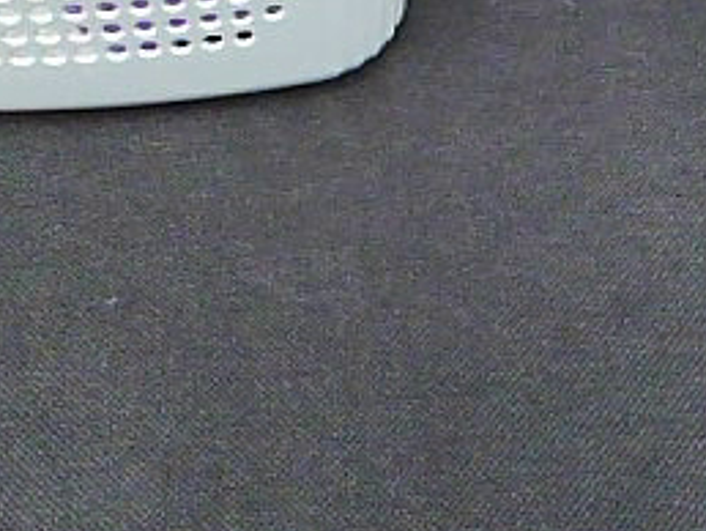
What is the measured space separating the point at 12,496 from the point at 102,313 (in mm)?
58

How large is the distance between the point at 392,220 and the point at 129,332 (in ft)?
0.28

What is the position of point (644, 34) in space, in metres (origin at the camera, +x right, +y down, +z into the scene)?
(0.099, -0.078, 0.455)

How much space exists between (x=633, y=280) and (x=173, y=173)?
146mm

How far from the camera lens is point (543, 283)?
40.5 cm

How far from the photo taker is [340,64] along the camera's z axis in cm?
43.9

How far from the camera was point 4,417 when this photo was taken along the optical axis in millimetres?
388

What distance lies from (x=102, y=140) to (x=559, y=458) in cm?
17.6

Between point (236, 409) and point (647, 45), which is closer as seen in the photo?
point (236, 409)

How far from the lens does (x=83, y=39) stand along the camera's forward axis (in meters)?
0.41

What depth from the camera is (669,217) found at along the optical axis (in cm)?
41.5

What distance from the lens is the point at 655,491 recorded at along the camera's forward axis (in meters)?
0.37

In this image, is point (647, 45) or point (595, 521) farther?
point (647, 45)

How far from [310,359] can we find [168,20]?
0.361 ft

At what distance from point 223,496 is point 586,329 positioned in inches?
4.47

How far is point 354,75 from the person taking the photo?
44.9 cm

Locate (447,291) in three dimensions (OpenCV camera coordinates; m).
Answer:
(0.028, 0.007, 0.404)

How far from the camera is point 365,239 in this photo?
16.31 inches

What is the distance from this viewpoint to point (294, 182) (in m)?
0.43

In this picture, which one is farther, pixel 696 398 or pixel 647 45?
pixel 647 45

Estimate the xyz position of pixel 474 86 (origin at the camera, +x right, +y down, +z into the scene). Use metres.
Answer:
(0.040, -0.059, 0.444)
